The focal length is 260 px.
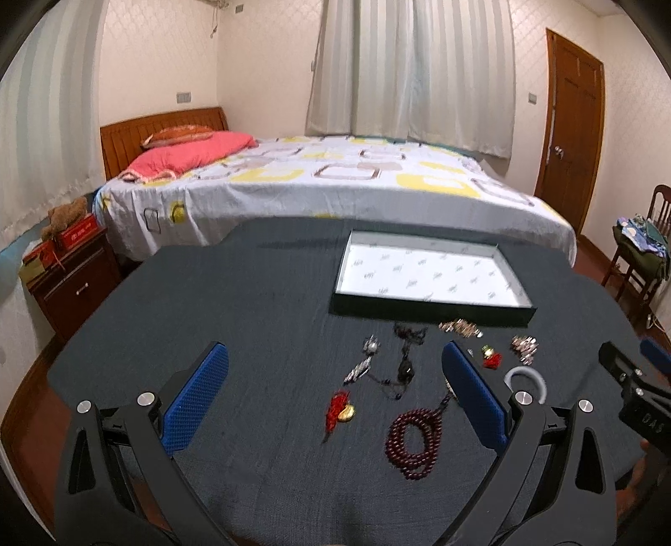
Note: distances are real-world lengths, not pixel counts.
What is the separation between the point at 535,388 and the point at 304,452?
11.52 inches

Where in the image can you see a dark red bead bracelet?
[413,437]

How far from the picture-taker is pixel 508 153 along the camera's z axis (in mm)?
1602

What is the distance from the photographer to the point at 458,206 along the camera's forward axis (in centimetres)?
63.8

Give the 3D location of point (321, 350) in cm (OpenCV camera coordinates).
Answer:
(-1.8, 9.8, 31.3)

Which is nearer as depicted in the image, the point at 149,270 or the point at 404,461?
the point at 404,461

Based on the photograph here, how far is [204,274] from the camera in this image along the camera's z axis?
17.53 inches

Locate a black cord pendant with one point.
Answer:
(405, 360)

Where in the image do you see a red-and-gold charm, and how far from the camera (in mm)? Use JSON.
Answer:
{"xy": [339, 411], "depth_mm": 235}

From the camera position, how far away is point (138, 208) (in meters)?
0.816

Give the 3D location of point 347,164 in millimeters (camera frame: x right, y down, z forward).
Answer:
(45, -420, 962)

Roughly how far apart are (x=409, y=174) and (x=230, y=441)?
34.50 inches

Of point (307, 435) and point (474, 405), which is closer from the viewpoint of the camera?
point (474, 405)

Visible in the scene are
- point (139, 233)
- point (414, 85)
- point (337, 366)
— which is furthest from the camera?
point (414, 85)

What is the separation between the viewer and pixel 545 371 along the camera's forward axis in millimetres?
252

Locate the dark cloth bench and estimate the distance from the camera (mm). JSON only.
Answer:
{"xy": [260, 303], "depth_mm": 385}

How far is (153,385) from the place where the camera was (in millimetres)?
244

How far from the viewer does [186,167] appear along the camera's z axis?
101.1 cm

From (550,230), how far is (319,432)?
0.828m

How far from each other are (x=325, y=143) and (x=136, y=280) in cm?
146.0

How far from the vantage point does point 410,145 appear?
1.674m
